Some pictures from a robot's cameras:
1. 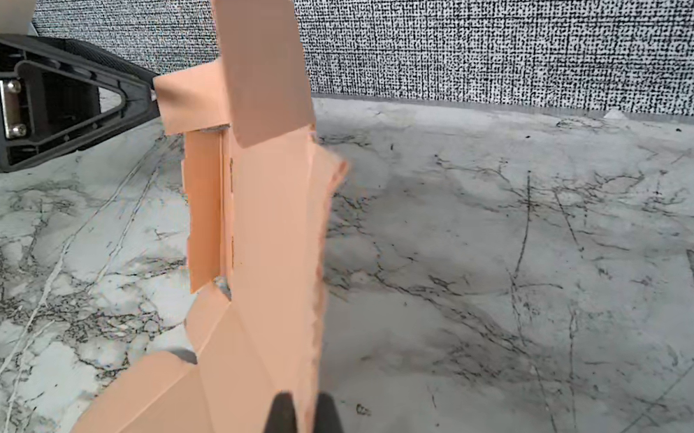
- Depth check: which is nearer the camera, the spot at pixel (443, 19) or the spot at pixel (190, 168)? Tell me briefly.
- I'd say the spot at pixel (190, 168).
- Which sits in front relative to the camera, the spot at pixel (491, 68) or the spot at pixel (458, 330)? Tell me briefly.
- The closer one is the spot at pixel (458, 330).
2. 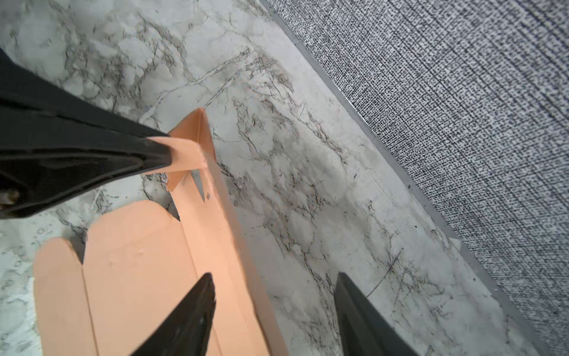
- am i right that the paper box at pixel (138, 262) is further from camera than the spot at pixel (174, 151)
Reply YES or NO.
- YES
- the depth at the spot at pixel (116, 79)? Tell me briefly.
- It's 28.2 centimeters away.
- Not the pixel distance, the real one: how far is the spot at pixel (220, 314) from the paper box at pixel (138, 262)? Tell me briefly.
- approx 10.4 centimeters
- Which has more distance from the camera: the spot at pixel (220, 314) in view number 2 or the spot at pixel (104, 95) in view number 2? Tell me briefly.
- The spot at pixel (104, 95) in view number 2 is further away.
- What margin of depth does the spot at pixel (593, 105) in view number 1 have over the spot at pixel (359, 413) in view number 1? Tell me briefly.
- Approximately 16.5 centimeters.
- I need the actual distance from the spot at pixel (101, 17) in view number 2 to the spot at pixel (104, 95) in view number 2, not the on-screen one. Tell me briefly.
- Just about 13.9 centimeters.
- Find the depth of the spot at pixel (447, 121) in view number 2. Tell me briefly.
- Estimated at 27.5 centimeters.
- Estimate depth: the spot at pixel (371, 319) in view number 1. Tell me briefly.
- Roughly 31.1 centimeters.
